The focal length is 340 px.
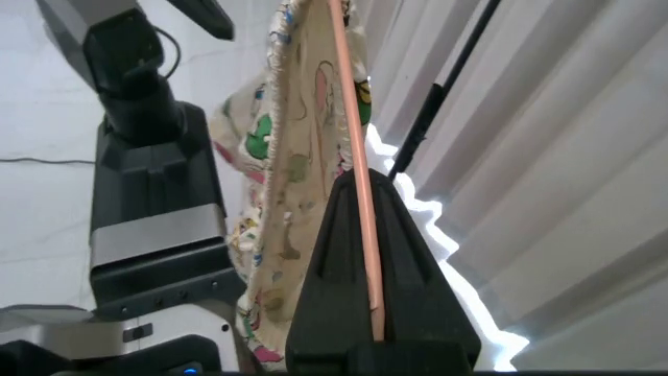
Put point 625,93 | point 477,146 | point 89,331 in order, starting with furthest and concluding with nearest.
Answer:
point 477,146 > point 625,93 > point 89,331

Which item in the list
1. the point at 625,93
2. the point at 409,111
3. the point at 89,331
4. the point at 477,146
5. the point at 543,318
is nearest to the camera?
the point at 89,331

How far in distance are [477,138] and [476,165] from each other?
100 millimetres

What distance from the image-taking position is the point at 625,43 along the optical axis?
79.8cm

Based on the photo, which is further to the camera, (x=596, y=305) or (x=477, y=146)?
(x=477, y=146)

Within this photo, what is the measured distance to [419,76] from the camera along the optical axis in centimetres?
142.6

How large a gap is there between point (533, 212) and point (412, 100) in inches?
27.72

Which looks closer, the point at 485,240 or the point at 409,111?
the point at 485,240

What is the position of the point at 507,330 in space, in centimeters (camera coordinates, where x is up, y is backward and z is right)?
(-49.0, -113.0, 60.5)

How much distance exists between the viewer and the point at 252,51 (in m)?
2.099

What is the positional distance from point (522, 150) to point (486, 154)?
0.464ft

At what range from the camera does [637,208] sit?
77.6cm

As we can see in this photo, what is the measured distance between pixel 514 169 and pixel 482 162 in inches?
4.93

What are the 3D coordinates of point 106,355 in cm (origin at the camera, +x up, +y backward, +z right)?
(-16.0, -31.3, -21.0)

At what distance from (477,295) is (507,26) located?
92.1cm

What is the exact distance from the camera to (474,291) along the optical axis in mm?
1247

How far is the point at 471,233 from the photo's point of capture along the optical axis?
1.256 meters

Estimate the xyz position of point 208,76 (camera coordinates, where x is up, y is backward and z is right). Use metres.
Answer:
(0.611, -1.875, -0.678)

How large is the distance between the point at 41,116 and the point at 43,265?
2.359 ft

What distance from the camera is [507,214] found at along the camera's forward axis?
3.593ft

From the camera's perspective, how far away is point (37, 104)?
1406mm

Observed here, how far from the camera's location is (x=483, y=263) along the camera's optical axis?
3.925 ft

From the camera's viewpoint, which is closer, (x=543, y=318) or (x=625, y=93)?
(x=625, y=93)
